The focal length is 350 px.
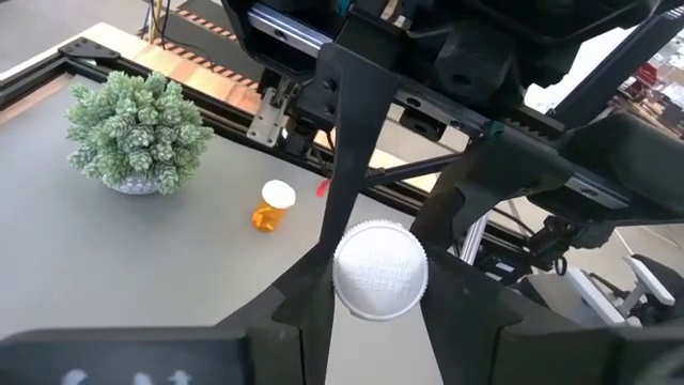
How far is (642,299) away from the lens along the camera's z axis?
5.164 feet

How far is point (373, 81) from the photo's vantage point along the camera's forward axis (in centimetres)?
11.3

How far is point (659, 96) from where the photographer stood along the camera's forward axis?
14.414 feet

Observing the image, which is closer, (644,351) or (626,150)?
(644,351)

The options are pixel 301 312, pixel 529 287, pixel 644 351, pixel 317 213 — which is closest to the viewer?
pixel 644 351

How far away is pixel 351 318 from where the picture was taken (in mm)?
464

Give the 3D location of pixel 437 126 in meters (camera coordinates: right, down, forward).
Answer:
(0.041, -0.031, 0.154)

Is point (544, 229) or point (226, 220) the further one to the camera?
point (544, 229)

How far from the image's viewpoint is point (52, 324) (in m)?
0.311

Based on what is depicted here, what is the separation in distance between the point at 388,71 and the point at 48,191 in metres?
0.445

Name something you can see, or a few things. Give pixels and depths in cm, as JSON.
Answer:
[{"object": "small green plant", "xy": [140, 135], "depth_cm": 35.0}, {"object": "white cap", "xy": [381, 271], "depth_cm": 9.3}, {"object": "orange bottle", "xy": [271, 205], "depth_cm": 45.9}]

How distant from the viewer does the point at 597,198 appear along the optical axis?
142 mm

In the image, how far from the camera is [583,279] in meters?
1.199

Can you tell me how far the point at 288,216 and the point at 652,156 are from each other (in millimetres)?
461

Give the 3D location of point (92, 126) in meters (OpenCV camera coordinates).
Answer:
(-0.259, -0.071, 0.352)

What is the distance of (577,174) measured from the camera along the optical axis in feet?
0.449

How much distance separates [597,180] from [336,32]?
0.119 metres

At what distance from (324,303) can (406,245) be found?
1.06 inches
